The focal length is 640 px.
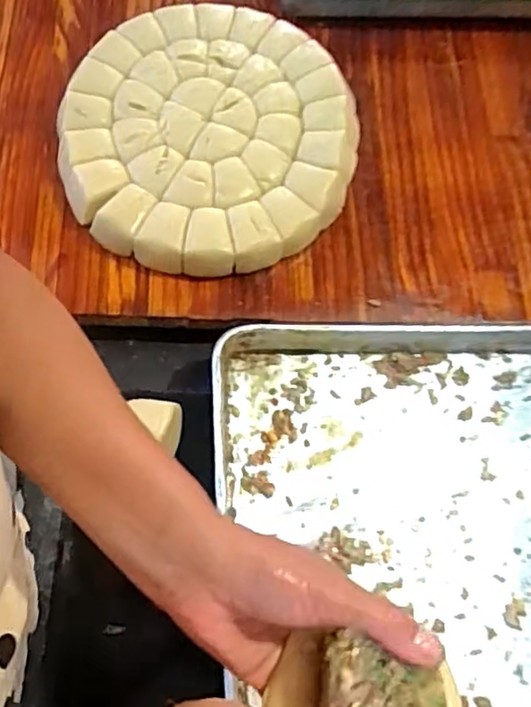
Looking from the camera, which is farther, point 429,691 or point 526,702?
point 526,702

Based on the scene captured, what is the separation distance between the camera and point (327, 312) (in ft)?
2.125

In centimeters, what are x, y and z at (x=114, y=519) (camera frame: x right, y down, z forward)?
(-7.8, 8.6, 32.4)

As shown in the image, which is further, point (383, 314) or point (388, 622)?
point (383, 314)

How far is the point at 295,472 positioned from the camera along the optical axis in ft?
2.041

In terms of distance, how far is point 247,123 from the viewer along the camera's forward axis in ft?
2.220

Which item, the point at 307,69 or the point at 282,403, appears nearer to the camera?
the point at 282,403

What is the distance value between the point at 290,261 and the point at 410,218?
134 millimetres

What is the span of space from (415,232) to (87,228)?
0.344 m

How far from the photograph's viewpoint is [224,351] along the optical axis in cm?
62.7

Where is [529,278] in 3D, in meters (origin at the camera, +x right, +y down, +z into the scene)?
(0.265, -0.078, 0.708)

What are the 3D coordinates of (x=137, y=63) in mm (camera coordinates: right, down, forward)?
(-142, -319, 687)

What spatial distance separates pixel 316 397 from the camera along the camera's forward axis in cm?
65.1

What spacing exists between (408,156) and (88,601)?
0.568 m

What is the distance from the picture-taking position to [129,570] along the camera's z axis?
12.90 inches

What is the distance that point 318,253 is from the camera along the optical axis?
69.2 centimetres

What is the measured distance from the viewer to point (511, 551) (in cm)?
64.4

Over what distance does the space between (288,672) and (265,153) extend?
49.7 cm

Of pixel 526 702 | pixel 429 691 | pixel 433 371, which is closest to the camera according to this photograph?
pixel 429 691

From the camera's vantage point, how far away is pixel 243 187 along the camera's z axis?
656 millimetres

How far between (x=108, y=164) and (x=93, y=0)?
0.277 meters

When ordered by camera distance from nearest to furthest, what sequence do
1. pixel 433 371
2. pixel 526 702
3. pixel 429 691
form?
1. pixel 429 691
2. pixel 526 702
3. pixel 433 371

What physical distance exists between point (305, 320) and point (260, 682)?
362 millimetres
